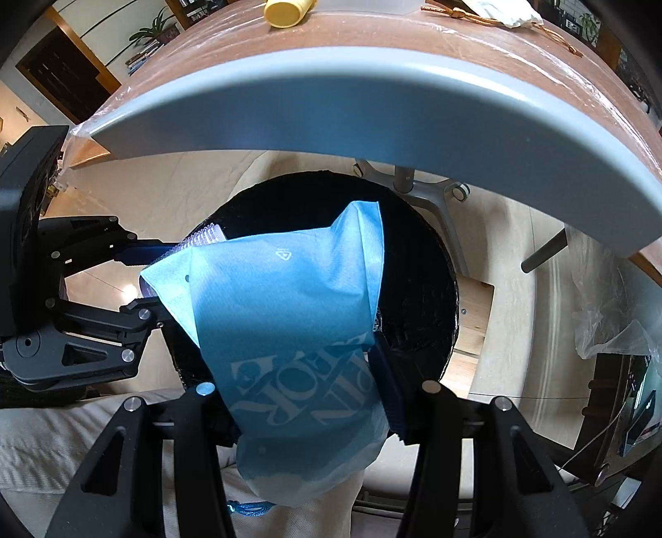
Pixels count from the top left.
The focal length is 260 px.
Prompt: Is the black bin @ <421, 298> further back in the scene than the blue bag @ <289, 331>? (Y/N)
Response: Y

Prompt: Taking depth into account, what's the distance between the blue bag @ <289, 331> and the spot at <391, 486>?
Response: 91.0 centimeters

Prompt: what is distance between the spot at <206, 349> and the black bin @ <421, 298>
Response: 14.5 centimeters

Prompt: does the spot at <535, 292> sit further than 35 centimeters away from the lens
(Y/N)
Response: Y

Prompt: How long would a straight line from the spot at <308, 224> to the spot at <228, 223> be?
Response: 7.2 centimeters

